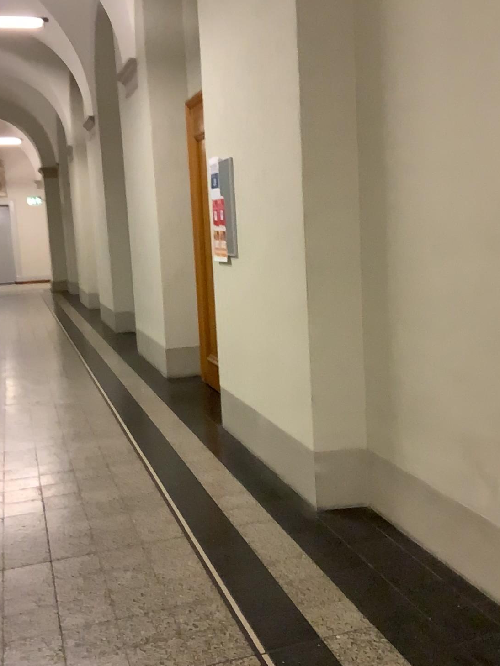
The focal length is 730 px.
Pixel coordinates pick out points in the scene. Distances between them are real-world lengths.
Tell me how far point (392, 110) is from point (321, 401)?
140 centimetres

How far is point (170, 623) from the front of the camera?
2.67 m

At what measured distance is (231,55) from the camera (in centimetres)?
419

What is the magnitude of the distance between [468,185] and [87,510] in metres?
2.43

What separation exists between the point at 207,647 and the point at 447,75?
220 centimetres

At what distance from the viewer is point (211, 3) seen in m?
4.46

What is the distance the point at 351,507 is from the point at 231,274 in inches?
67.3

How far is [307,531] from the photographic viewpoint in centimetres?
340

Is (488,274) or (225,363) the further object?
(225,363)

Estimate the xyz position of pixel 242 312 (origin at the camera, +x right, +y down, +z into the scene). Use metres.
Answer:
(-0.05, -0.13, 4.50)

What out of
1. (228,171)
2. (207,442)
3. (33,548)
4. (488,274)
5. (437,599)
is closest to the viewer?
(488,274)

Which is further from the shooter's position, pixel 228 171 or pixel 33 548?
pixel 228 171

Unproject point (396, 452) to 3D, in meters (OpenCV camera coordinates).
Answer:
(0.67, 0.55, 3.39)

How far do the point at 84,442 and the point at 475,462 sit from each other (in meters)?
2.94

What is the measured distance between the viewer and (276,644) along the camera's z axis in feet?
8.20

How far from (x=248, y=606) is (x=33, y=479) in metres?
1.95

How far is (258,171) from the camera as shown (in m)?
3.96

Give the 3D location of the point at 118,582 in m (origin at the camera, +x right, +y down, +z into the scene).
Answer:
(-0.53, 1.01, 2.98)

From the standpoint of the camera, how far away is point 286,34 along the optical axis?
3.35 m

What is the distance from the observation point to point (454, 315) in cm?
281

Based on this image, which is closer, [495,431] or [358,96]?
[495,431]

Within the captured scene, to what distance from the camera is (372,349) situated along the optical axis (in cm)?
354

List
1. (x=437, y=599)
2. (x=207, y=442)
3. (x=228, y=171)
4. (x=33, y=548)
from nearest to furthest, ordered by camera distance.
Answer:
(x=437, y=599), (x=33, y=548), (x=228, y=171), (x=207, y=442)
